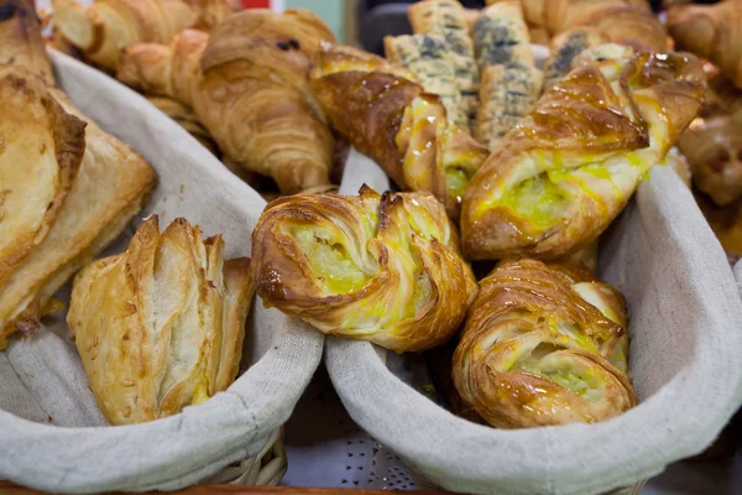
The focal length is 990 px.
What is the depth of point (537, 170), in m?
0.41
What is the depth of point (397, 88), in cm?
45.9
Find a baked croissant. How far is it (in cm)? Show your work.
Position in the image: (580, 156)
Endpoints: (469, 255), (694, 57)
Apparent size = √((694 - 469)² + (255 - 57)²) = 300 px
True size ≈ 12.5 cm
Depth = focal length · true size / apparent size = 990 · 12.5 / 300 = 41.2 cm
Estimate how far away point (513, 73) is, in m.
0.50
